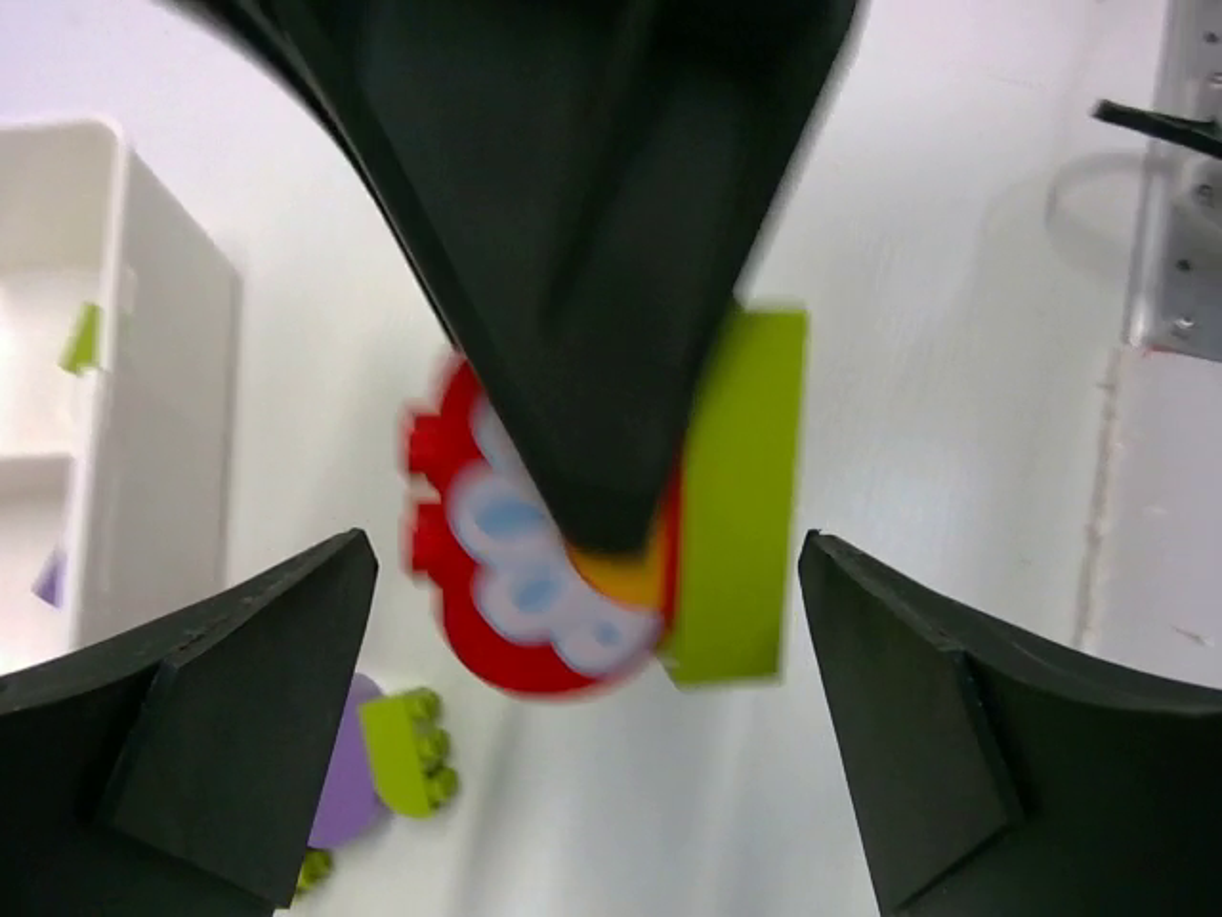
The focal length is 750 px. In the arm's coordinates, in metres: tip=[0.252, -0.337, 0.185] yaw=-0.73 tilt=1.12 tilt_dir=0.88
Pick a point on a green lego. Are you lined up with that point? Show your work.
Green lego: pixel (405, 740)
Spot straight below the gripper: (584, 552)
Gap right in the picture ≈ -0.086 m
Gap up in the picture ≈ -0.052 m
Picture right, in the arm's axes = (cos(yaw), sin(yaw)) = (cos(-0.73), sin(-0.73)) = (0.745, -0.667)
Picture up, in the arm's axes = (-sin(yaw), cos(yaw)) = (0.667, 0.745)
Move = gap right × picture right + gap up × picture up = -0.086 × (0.745, -0.667) + (-0.052) × (0.667, 0.745) = (-0.099, 0.019) m
Goal = tip + move = (0.252, -0.337) + (-0.099, 0.019) = (0.153, -0.318) m
Distance to move = √((-0.099)² + 0.019²) = 0.101 m
Lined up (within 0.02 m)? 0.101 ≥ 0.02, so no
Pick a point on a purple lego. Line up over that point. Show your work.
Purple lego: pixel (350, 807)
Spot straight below the gripper: (584, 552)
Gap right in the picture ≈ -0.106 m
Gap up in the picture ≈ -0.076 m
Picture right, in the arm's axes = (cos(yaw), sin(yaw)) = (cos(-0.73), sin(-0.73)) = (0.745, -0.667)
Picture up, in the arm's axes = (-sin(yaw), cos(yaw)) = (0.667, 0.745)
Move = gap right × picture right + gap up × picture up = -0.106 × (0.745, -0.667) + (-0.076) × (0.667, 0.745) = (-0.130, 0.014) m
Goal = tip + move = (0.252, -0.337) + (-0.130, 0.014) = (0.122, -0.323) m
Distance to move = √((-0.130)² + 0.014²) = 0.131 m
Lined up already (within 0.02 m)? 0.131 ≥ 0.02, so no
